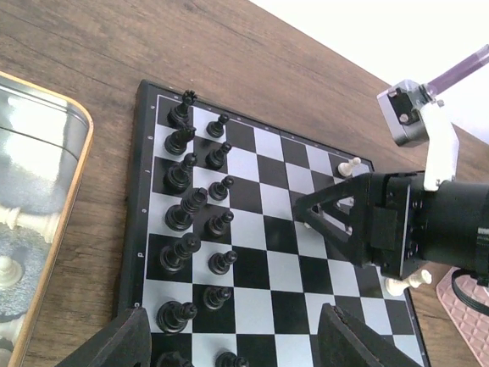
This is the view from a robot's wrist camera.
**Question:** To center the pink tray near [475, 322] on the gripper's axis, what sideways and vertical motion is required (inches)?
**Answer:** Right by 10 inches, then down by 8 inches

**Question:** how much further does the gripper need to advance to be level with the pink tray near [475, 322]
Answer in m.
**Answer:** Around 0.20 meters

